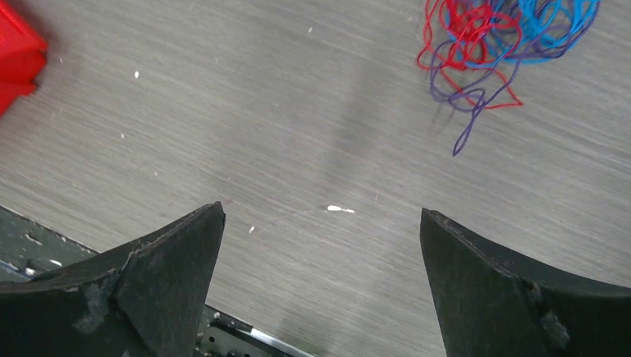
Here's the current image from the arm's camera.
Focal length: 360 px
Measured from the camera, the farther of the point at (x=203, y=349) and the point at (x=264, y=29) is the point at (x=203, y=349).
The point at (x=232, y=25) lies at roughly 32.5 centimeters from the camera.
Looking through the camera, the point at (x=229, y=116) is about 33.8 centimeters away.
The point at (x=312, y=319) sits 35.7 centimeters from the camera.
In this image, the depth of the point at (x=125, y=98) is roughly 35.1 centimeters.
